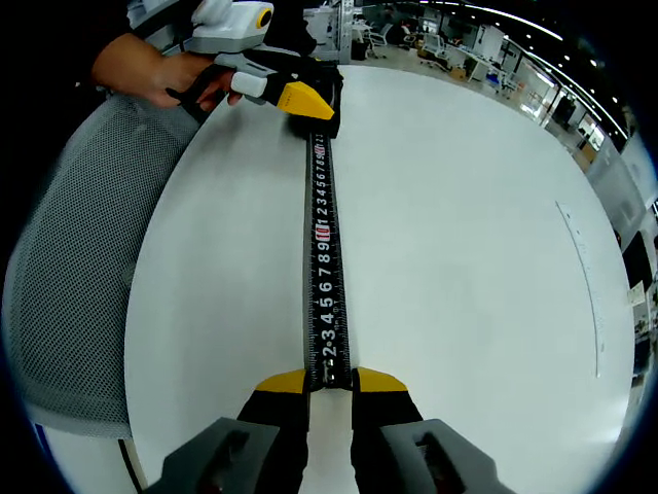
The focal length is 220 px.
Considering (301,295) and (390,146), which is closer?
(301,295)

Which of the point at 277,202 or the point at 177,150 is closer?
the point at 277,202

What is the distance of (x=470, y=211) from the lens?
0.559 feet

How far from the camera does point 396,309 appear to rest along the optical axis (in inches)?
5.46

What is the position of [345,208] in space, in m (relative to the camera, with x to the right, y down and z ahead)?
(0.012, -0.042, 0.169)

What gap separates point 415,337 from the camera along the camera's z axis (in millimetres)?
131

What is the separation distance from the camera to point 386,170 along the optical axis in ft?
0.611

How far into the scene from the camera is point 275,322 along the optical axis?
0.136m

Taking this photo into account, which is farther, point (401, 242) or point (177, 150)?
point (177, 150)

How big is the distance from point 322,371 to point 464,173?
0.230 meters

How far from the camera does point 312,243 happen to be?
0.136 meters

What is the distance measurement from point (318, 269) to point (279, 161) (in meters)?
0.127

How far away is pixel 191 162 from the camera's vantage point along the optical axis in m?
0.201

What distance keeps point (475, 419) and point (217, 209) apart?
0.275 meters

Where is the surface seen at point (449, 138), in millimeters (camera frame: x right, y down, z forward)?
(151, -157, 214)

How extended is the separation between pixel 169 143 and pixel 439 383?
41.7 cm

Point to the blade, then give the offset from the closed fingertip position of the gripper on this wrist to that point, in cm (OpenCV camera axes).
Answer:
(327, 237), offset (-0.6, -7.8, 1.6)

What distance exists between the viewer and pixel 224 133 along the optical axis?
219mm
